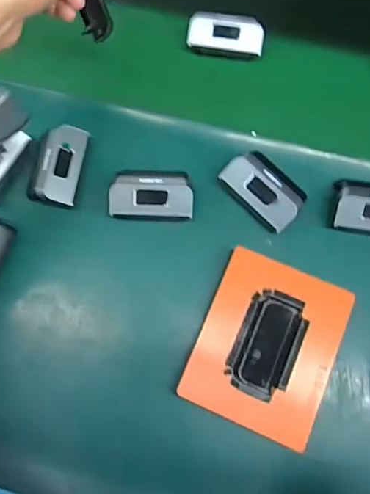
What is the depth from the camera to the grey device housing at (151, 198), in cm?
42.9
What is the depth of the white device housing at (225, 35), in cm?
47.4
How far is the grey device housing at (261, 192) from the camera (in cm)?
41.9
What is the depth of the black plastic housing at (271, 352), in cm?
38.9
